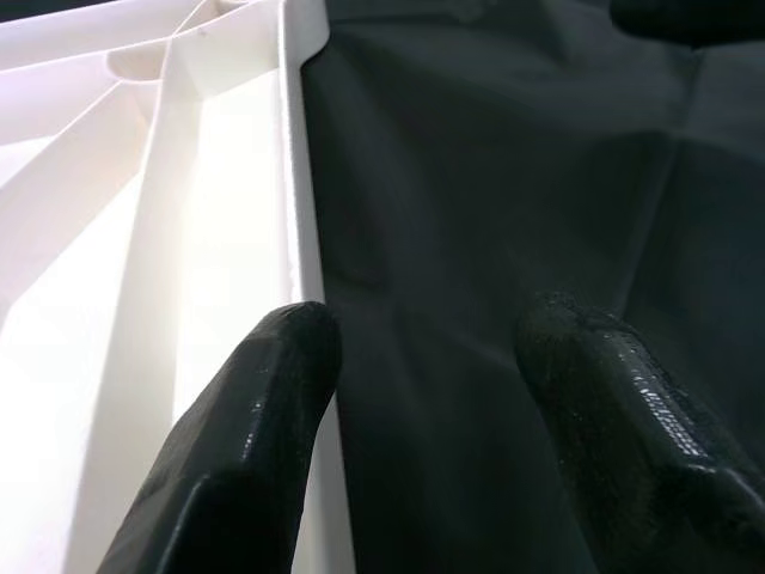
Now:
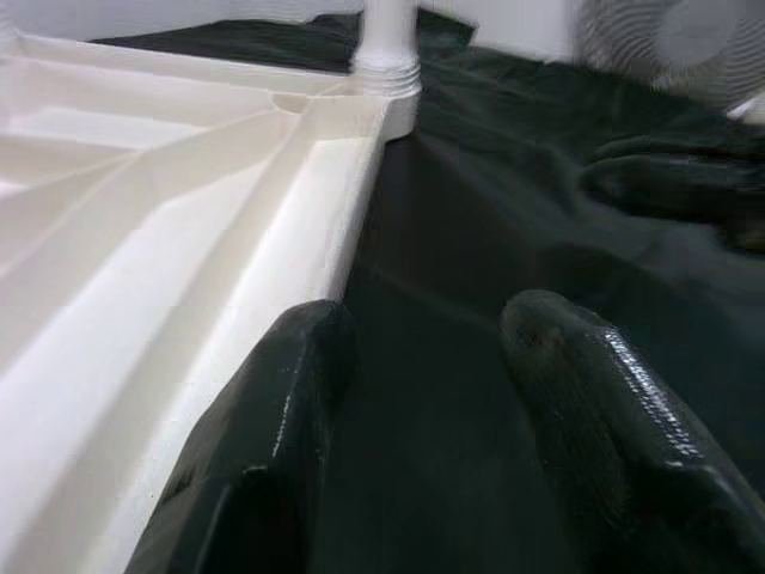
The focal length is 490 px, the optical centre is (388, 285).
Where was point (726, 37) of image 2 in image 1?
out of view
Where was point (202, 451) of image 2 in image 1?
on the gripper
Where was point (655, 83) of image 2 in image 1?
out of view
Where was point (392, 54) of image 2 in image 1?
out of view
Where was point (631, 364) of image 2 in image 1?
on the gripper
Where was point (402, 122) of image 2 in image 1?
[312, 27]
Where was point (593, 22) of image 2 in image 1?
out of view
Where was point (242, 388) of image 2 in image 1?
on the gripper
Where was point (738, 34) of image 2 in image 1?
out of view
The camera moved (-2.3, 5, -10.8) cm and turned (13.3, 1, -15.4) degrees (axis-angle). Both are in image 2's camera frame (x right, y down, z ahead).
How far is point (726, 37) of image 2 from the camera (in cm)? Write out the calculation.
Same point in image 1: out of view, so can't triangulate
Estimated depth ~ 55.2 cm
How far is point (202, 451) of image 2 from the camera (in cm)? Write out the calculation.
Same point in image 1: it moves with the camera, so can't triangulate
Estimated depth ~ 6.0 cm
